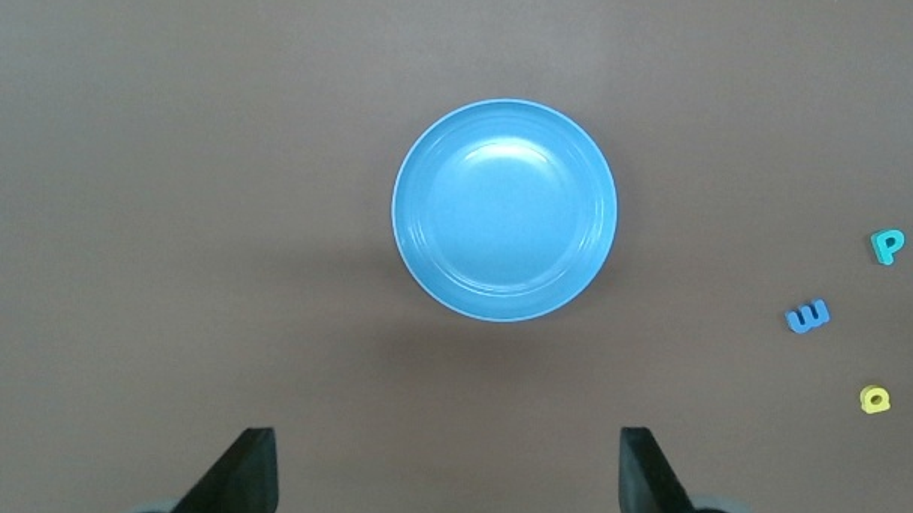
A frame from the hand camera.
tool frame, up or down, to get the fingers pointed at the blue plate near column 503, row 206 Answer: up
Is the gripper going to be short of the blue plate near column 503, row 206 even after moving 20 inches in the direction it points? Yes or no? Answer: no
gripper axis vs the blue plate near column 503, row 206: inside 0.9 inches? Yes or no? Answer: no
